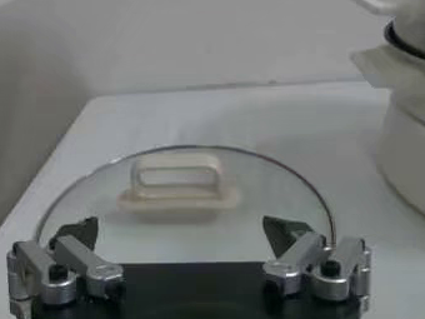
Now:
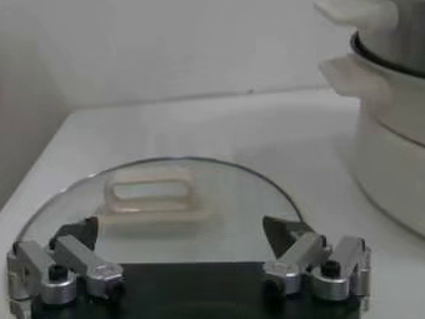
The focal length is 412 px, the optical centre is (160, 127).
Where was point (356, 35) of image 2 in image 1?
[391, 26]
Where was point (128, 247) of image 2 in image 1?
[151, 232]
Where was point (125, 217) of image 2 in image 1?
[150, 204]
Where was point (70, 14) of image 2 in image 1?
out of view
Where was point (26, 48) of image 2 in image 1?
[49, 32]
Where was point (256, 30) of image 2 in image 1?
[281, 20]
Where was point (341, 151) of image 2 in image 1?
[367, 145]
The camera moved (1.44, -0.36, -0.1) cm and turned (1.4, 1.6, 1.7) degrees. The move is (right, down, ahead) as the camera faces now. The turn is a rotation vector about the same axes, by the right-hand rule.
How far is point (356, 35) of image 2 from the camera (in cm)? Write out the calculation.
Match in image 1: (391, 26)
Lens distortion: small
Without the rotation = (391, 26) rotated by (-1.4, -1.6, -1.7) degrees = (372, 32)
Disparity in x = 372 - 356 = 16 px
Pixels from centre = 372 - 160 = 212 px
Depth = (focal length * move right - pixels from centre * move ahead) / disparity = (412 * 1.44 - 212 * (-0.1)) / 16 = (593.28 - (-21.2)) / 16 = 614.48 / 16 = 38.4 cm
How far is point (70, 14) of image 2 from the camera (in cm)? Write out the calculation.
Match in image 1: out of view, so can't triangulate
Depth by eye: about 67.6 cm
